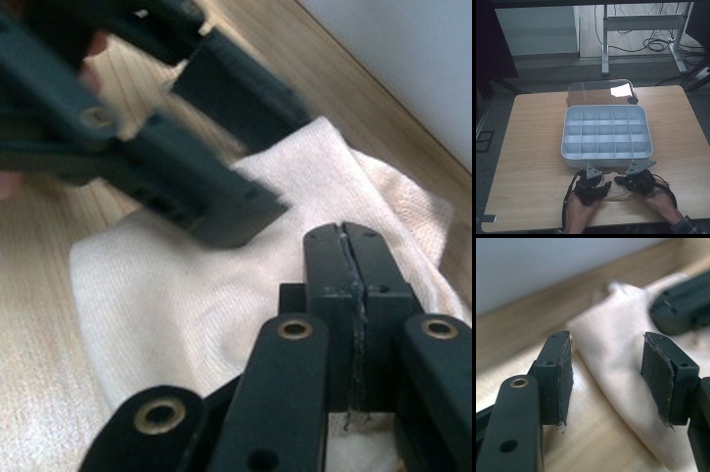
How far does the camera sit from the surface at (67, 119)?
(A) 5.8 centimetres
(B) 8.8 centimetres
(B) 8.8 centimetres
Does the camera see the surface at (260, 166) from a shorter distance than the surface at (142, 62)?
(A) No
(B) Yes
(B) Yes
Under 3 centimetres from the camera, the surface at (388, 270)?
(A) Yes
(B) No
(B) No
What's the z-distance of the cloth at (172, 296) from the camera?
(A) 6.2 centimetres
(B) 10.7 centimetres
(B) 10.7 centimetres
What distance is the surface at (155, 345) from the camera at?
(A) 10.2 centimetres
(B) 5.1 centimetres
(C) 2.6 centimetres
(D) 20.2 centimetres
(A) 10.2 centimetres
Which object, the surface at (366, 260) or the surface at (73, 230), has more distance to the camera?
(A) the surface at (73, 230)
(B) the surface at (366, 260)
(A) the surface at (73, 230)
